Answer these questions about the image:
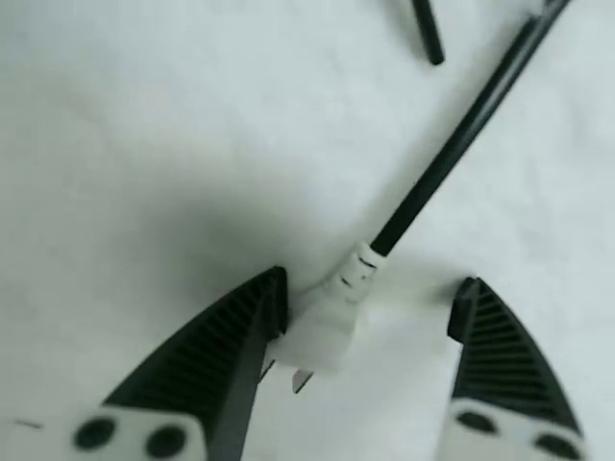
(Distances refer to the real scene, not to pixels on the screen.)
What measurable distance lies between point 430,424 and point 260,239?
94 mm

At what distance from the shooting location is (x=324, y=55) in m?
0.09

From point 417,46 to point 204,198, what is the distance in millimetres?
61

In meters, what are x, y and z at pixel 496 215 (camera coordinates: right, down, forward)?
(0.048, -0.002, 0.108)

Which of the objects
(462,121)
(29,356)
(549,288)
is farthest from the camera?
(29,356)

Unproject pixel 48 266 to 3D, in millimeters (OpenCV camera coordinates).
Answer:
(-74, 12, 128)

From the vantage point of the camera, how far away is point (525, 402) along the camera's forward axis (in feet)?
0.27

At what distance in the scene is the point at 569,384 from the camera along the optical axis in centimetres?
14.0

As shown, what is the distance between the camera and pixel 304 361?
14.0 cm

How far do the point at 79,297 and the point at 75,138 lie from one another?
53 mm

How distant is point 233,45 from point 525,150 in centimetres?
6.8

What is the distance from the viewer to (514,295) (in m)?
0.12

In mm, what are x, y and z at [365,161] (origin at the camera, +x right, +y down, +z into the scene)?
(15, -15, 103)

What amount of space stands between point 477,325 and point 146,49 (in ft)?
0.31

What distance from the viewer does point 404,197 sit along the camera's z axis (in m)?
0.11

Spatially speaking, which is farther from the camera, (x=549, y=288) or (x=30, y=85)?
(x=549, y=288)

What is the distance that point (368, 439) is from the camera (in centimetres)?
16.0

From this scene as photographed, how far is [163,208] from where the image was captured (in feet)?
0.38

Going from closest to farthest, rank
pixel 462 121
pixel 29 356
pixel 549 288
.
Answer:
pixel 462 121 → pixel 549 288 → pixel 29 356

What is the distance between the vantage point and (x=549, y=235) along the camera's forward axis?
0.11 m

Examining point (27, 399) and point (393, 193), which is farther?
point (27, 399)

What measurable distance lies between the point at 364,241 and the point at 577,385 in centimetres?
8.9

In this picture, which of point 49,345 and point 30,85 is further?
point 49,345
